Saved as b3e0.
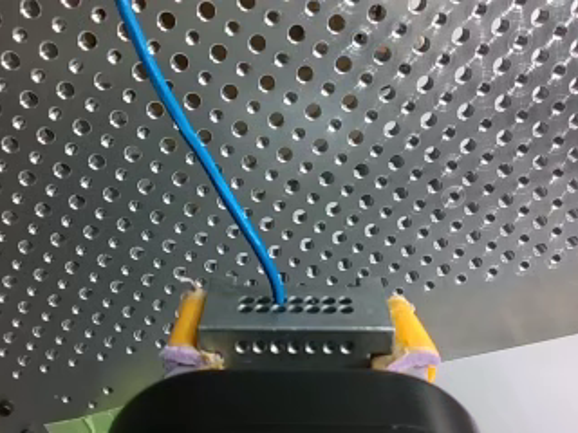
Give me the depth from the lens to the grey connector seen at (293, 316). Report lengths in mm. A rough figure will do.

115 mm

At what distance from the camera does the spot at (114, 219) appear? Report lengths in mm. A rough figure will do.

313 mm

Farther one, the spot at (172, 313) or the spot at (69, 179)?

the spot at (172, 313)

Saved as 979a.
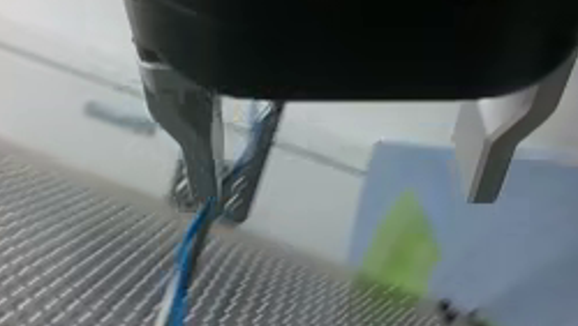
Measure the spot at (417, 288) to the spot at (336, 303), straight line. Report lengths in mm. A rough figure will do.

149 mm

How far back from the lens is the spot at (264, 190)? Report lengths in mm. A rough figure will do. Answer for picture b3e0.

310 mm

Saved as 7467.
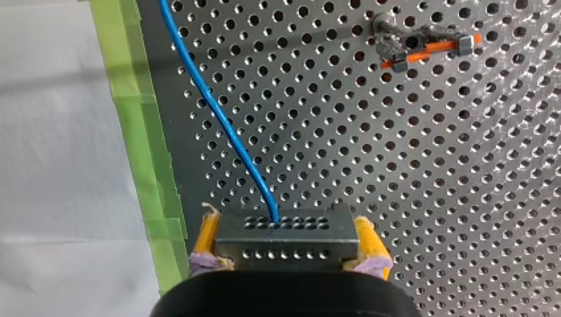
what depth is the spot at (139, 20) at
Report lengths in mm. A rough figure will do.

332 mm

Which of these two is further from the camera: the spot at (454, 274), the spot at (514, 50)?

the spot at (454, 274)

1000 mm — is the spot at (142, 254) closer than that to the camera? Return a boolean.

true

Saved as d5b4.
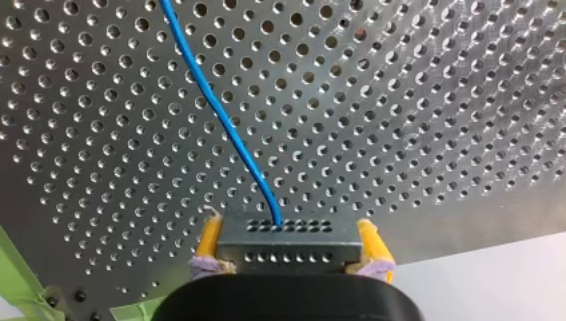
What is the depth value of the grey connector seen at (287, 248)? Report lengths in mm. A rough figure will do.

114 mm

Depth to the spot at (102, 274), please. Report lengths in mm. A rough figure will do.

371 mm

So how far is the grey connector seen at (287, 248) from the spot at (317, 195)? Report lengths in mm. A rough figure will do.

225 mm

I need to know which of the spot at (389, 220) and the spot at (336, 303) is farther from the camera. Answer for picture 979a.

the spot at (389, 220)

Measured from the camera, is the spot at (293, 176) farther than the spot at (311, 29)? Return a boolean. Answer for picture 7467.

true

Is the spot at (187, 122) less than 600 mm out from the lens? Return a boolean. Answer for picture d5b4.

true

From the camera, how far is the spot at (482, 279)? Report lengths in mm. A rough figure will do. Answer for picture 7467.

393 mm

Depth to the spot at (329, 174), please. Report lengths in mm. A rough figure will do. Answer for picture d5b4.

330 mm

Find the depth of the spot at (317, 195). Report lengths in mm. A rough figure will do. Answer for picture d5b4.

338 mm

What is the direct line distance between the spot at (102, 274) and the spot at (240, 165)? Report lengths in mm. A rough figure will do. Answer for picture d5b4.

174 mm

